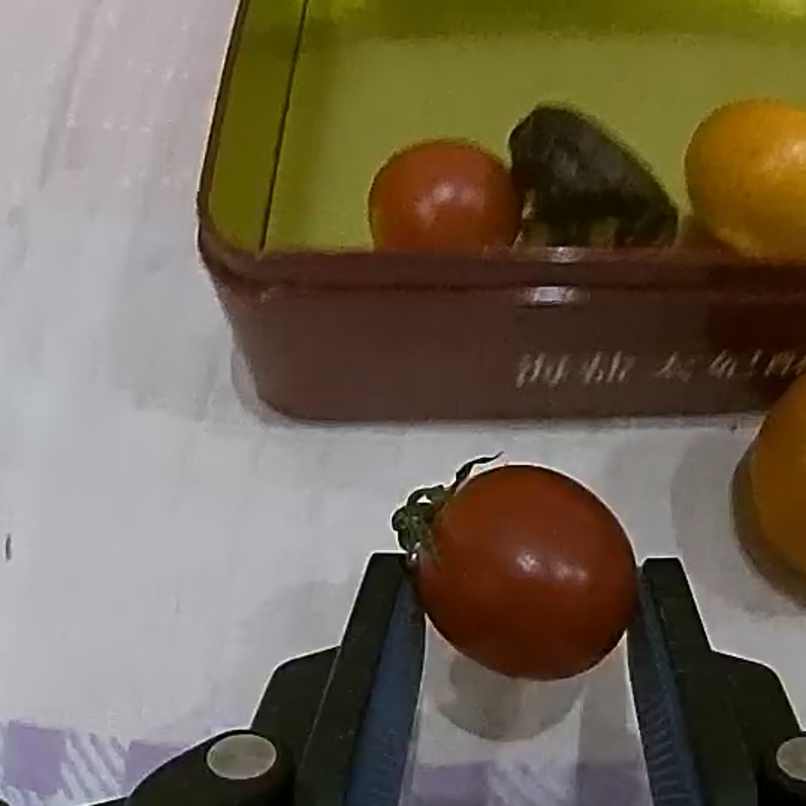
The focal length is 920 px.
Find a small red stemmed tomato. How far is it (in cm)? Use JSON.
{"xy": [528, 568], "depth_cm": 10.5}
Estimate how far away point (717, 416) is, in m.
0.180
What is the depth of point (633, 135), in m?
0.220
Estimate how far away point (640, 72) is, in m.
0.232
